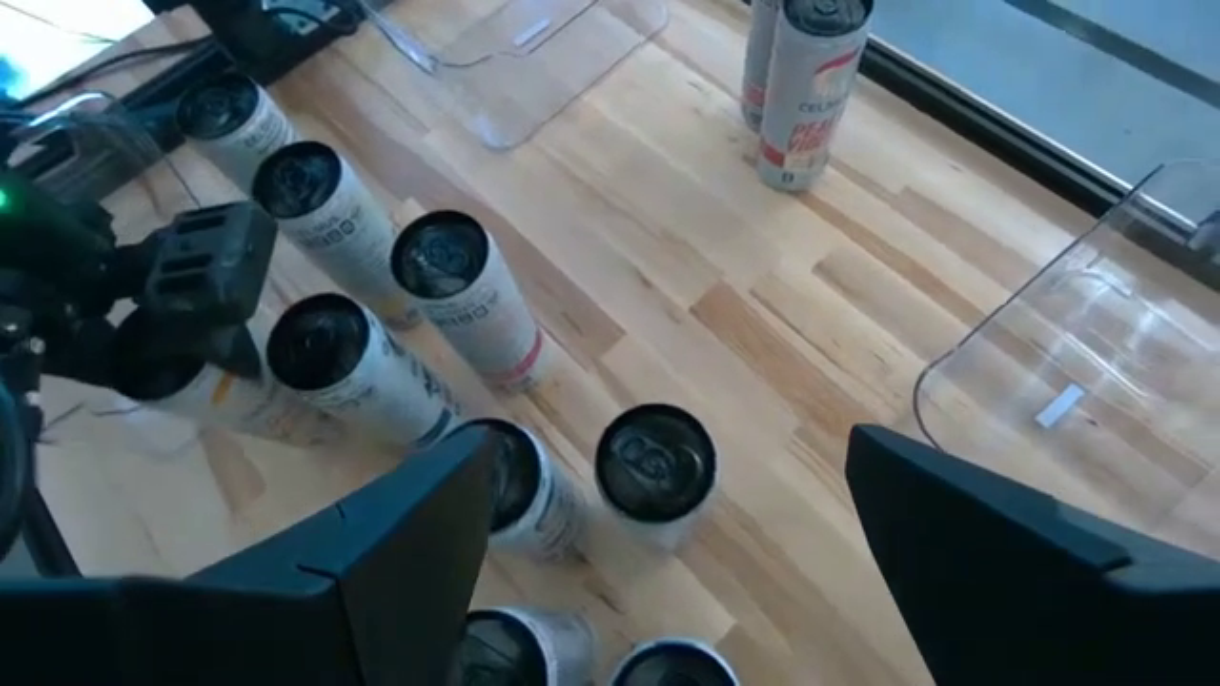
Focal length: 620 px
Prompt: the soda can @ (447,263) broader than 0.09 m
Response: No.

Prompt: Looking at this photo, is the soda can @ (447,263) or the white can @ (235,124) farther from where the picture was taken?
Response: The white can.

Prompt: what is distance between the soda can @ (447,263) and the white can @ (235,124)
Response: About 0.182 m.

